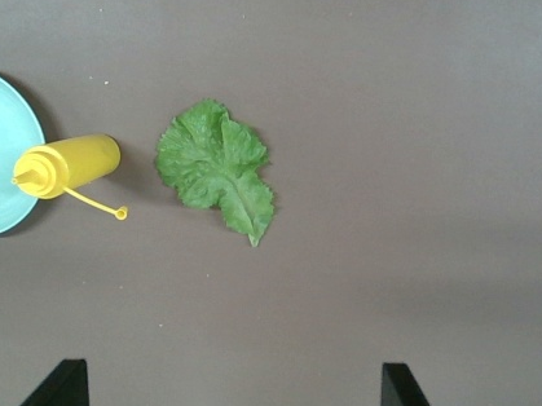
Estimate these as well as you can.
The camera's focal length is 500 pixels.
> Where should a robot be, right or left of the yellow squeeze bottle seen at (52, 170), to pull it away from the side edge of the picture it's nearest?
right
> If the robot clears objects from right to left in the image, which does it pick first, the green lettuce leaf or the yellow squeeze bottle seen at (52, 170)?
the green lettuce leaf
> Annotating this image, I draw a line starting at the gripper and ending at the green lettuce leaf. Does it head right or left?
left
